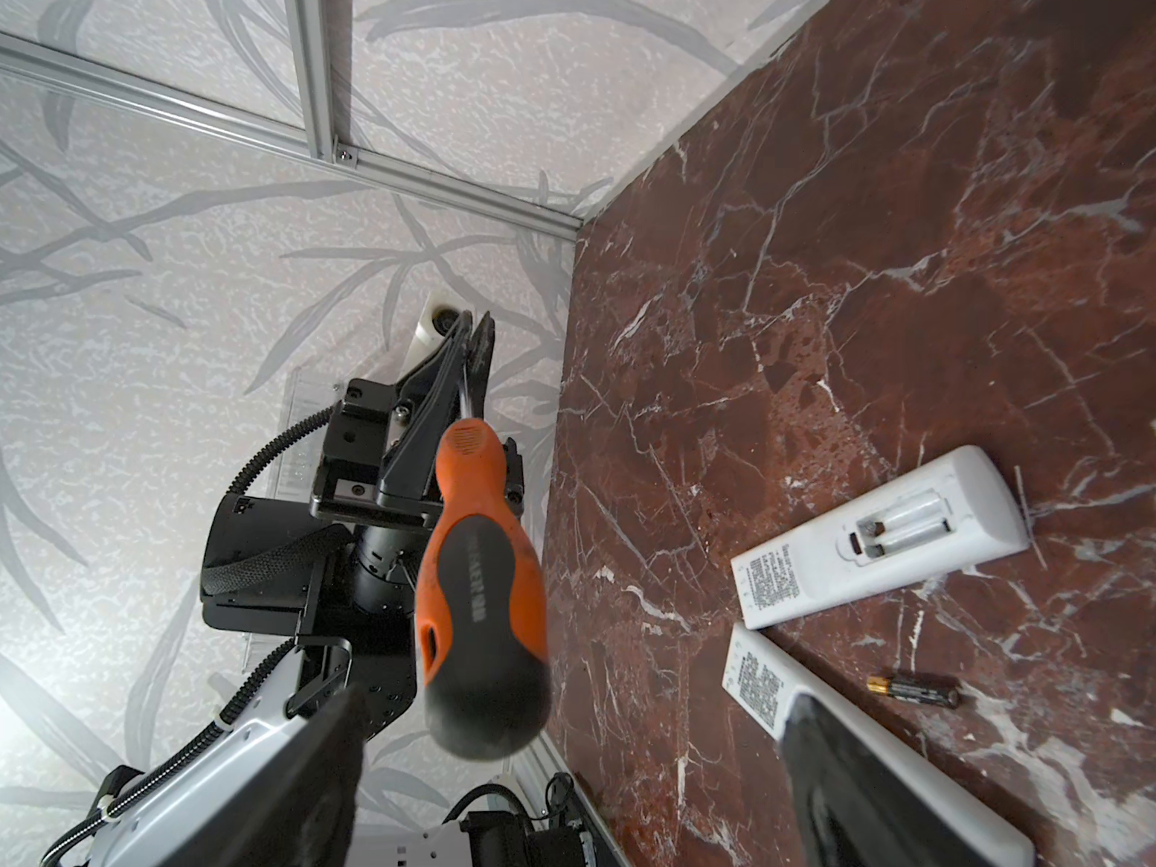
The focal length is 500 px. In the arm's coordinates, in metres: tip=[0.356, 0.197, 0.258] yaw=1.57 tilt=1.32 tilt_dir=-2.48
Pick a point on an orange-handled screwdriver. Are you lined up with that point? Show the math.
Orange-handled screwdriver: at (477, 583)
Spot straight below the gripper: (560, 716)
Offset right in the picture ≈ -0.015 m
Offset up in the picture ≈ 0.023 m
Picture right, in the arm's axes = (cos(yaw), sin(yaw)) = (cos(1.57), sin(1.57)) = (0.001, 1.000)
Picture up, in the arm's axes = (-sin(yaw), cos(yaw)) = (-1.000, 0.001)
Move = offset right * picture right + offset up * picture up = -0.015 * (0.001, 1.000) + 0.023 * (-1.000, 0.001) = (-0.023, -0.015) m
Target = tip + move = (0.356, 0.197) + (-0.023, -0.015) = (0.333, 0.182) m
Length of the move = sqrt((-0.023)^2 + (-0.015)^2) = 0.027 m
Lined up (within 0.02 m)? 0.027 >= 0.02, so no
